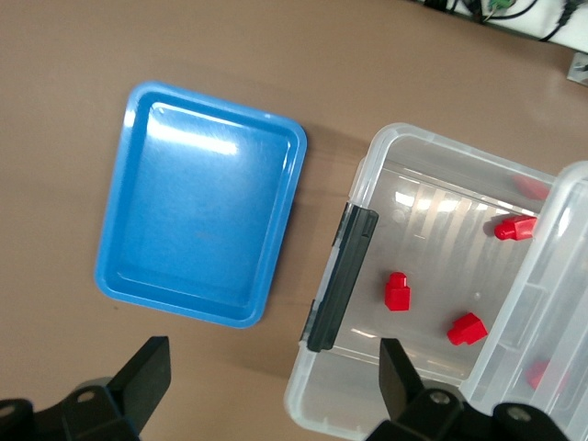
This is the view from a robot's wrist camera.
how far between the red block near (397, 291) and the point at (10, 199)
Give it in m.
roughly 0.613 m
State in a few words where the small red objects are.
Inside the clear plastic box
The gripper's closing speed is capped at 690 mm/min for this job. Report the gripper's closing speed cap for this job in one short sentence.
The closing speed is capped at 690 mm/min.
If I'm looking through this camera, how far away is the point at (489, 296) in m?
0.605 m from the camera.
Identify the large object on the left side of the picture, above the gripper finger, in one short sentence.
It is a shallow blue tray.
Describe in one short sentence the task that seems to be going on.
The robot seems to be moving small objects between two containers.
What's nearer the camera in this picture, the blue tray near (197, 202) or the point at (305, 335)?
The point at (305, 335) is the nearer one.
